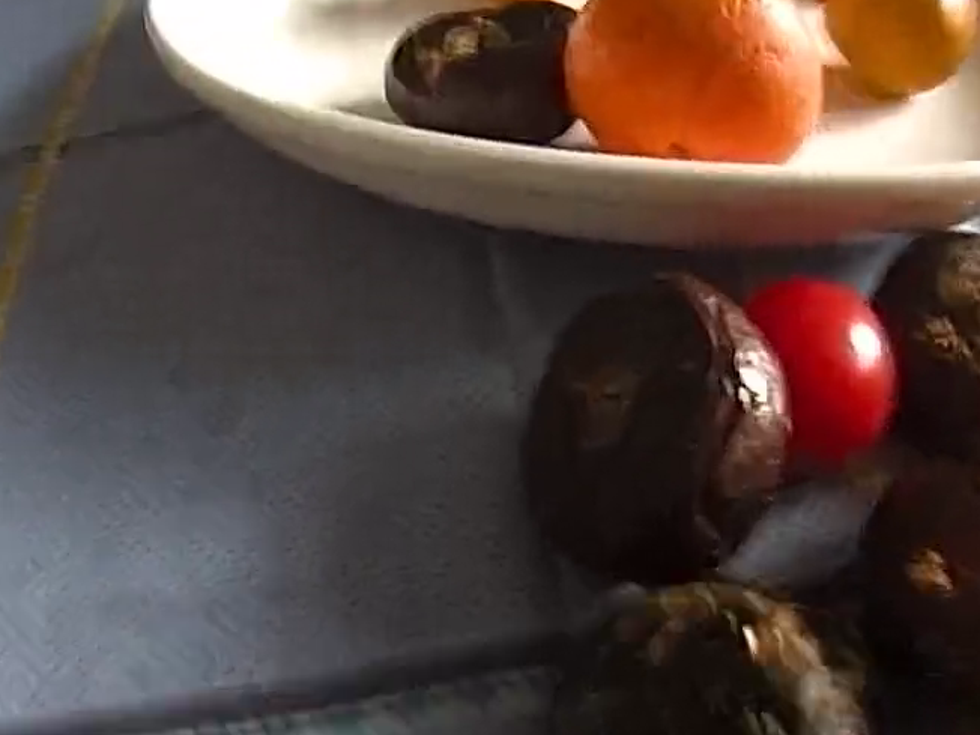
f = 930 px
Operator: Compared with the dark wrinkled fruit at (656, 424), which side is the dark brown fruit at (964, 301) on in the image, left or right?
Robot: right
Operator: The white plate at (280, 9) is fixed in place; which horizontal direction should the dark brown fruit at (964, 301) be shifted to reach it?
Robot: left
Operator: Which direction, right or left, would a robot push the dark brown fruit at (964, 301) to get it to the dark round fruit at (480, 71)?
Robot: left
